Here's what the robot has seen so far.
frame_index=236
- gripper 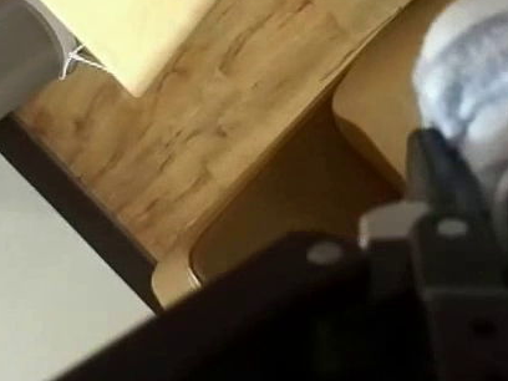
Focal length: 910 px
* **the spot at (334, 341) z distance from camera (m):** 0.12
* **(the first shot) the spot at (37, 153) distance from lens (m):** 2.44
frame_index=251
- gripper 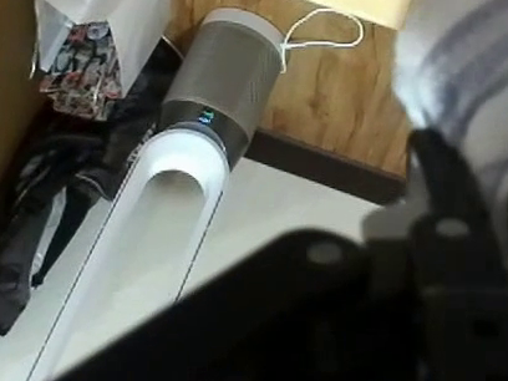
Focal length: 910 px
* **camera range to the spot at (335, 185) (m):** 2.51
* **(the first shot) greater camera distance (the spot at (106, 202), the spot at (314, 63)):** spot at (106, 202)
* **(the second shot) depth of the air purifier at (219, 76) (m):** 1.99
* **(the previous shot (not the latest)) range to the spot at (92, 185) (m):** 2.43
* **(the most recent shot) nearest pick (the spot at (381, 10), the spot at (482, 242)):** spot at (482, 242)
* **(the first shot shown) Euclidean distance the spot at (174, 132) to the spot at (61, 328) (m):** 0.59
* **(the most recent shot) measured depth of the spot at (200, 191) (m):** 2.07
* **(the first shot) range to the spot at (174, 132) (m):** 2.06
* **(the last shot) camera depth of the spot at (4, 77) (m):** 1.87
